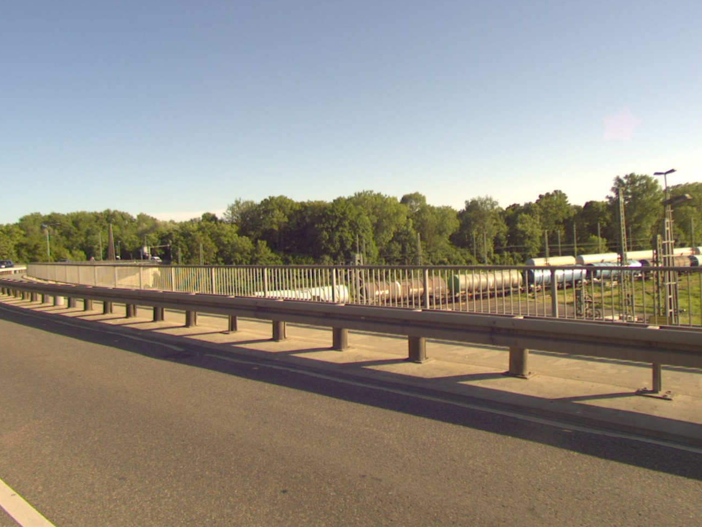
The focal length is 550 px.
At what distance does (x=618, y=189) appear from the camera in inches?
2262

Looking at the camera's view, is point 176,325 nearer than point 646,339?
No

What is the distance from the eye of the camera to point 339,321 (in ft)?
23.8

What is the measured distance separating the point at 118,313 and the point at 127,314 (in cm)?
126

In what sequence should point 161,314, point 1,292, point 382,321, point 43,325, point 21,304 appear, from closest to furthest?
point 382,321 → point 161,314 → point 43,325 → point 21,304 → point 1,292

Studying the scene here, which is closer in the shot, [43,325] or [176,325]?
[176,325]

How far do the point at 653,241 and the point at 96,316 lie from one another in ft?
119

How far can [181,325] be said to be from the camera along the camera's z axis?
407 inches

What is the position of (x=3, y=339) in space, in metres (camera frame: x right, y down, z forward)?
(-6.57, 1.39, 10.28)

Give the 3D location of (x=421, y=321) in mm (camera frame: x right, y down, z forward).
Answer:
(835, 668, 6559)

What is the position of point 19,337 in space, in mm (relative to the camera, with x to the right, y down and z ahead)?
(-6335, 1382, 10386)

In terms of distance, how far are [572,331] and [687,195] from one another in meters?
13.1

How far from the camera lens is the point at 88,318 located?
12921 mm

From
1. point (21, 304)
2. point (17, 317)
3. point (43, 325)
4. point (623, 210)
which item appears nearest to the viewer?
point (43, 325)

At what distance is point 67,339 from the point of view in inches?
402

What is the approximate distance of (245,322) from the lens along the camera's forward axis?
10621 mm

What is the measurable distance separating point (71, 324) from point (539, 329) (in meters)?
10.6

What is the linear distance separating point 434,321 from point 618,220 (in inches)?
2303

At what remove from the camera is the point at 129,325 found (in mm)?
11161

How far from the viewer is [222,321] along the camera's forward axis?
10.9 m

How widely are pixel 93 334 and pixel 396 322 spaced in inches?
268

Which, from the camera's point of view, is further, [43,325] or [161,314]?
[43,325]

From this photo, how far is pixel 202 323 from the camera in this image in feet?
35.2
